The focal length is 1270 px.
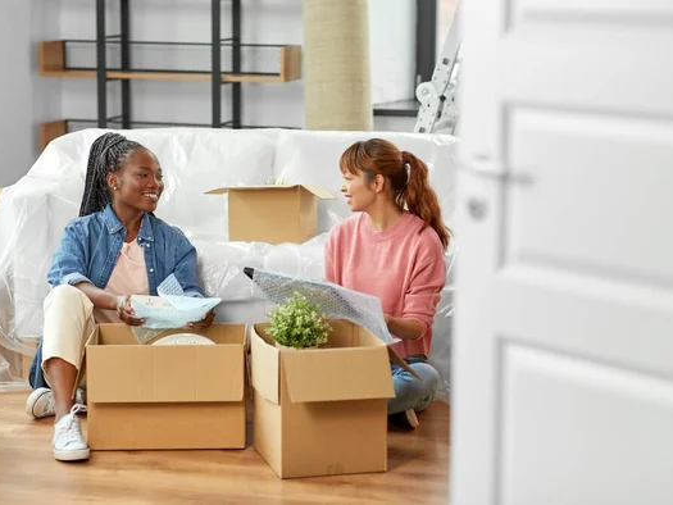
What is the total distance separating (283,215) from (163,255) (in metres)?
0.53

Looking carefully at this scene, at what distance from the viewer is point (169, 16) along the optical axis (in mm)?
6395

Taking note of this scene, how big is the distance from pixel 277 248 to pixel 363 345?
29.7 inches

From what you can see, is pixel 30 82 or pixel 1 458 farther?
pixel 30 82

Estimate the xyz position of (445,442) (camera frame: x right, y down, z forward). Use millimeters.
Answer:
(291, 508, 3400)

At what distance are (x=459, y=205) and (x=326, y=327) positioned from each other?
2.86 ft

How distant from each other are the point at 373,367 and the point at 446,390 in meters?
0.83

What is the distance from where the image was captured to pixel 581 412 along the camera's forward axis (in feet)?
7.55

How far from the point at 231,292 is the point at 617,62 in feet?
6.08

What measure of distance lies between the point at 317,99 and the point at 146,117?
1.42 metres

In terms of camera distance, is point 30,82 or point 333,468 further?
point 30,82

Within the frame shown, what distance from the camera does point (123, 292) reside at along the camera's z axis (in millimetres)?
3625

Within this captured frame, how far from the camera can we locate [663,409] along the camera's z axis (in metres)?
2.18

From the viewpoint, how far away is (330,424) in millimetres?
3064

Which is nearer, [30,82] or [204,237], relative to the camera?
[204,237]

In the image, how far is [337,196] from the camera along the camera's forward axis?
168 inches

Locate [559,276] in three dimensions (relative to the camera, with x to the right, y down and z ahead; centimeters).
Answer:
(40, 4, 231)

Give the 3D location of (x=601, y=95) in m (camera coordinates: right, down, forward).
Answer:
(0.46, -0.27, 2.20)

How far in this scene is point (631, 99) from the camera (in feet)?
7.11

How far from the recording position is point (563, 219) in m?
2.29

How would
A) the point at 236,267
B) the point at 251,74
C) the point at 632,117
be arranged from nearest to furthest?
the point at 632,117 < the point at 236,267 < the point at 251,74

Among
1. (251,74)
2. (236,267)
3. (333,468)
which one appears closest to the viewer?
(333,468)

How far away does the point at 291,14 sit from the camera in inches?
244
